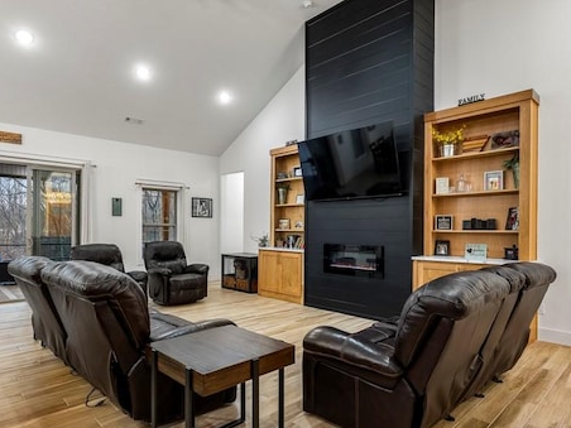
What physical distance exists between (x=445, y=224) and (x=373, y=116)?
163cm

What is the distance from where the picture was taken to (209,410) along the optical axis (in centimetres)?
250

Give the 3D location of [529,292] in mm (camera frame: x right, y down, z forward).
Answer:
(1603, 518, 2568)

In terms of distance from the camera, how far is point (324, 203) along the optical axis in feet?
18.5

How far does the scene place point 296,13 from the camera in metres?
5.62

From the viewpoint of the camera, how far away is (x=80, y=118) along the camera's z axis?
628cm

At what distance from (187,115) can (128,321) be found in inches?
220

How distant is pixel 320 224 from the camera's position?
5674mm

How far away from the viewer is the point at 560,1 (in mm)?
4194

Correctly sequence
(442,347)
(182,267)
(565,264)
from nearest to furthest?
(442,347)
(565,264)
(182,267)

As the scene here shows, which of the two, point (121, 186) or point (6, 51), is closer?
point (6, 51)

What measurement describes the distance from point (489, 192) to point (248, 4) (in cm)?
387

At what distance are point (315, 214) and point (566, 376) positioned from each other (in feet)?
11.3

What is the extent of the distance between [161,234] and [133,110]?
259 cm

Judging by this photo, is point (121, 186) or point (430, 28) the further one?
point (121, 186)

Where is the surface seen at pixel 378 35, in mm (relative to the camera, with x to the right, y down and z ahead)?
(1166, -2238, 5013)

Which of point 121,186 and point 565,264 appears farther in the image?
point 121,186

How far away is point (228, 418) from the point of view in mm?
2417

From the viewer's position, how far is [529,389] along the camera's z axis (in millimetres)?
2887

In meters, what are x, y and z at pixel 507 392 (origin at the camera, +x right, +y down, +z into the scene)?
(1.62, 1.31, 2.84)

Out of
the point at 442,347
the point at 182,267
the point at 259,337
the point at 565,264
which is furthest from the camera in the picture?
the point at 182,267

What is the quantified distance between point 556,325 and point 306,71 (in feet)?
14.9

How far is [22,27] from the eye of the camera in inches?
185
